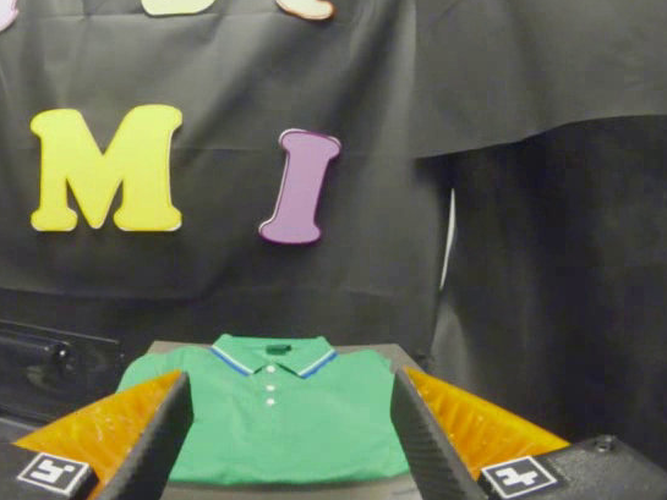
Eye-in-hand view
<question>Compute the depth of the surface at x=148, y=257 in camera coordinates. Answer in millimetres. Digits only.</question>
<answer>809</answer>
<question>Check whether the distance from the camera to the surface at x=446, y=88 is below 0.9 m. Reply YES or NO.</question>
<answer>YES</answer>
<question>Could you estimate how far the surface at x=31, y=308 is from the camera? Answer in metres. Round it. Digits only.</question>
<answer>0.73</answer>
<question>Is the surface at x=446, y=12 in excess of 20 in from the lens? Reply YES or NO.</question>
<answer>YES</answer>
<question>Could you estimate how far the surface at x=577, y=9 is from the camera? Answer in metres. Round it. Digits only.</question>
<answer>0.38</answer>
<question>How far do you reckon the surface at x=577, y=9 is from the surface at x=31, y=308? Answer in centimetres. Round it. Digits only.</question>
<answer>128</answer>
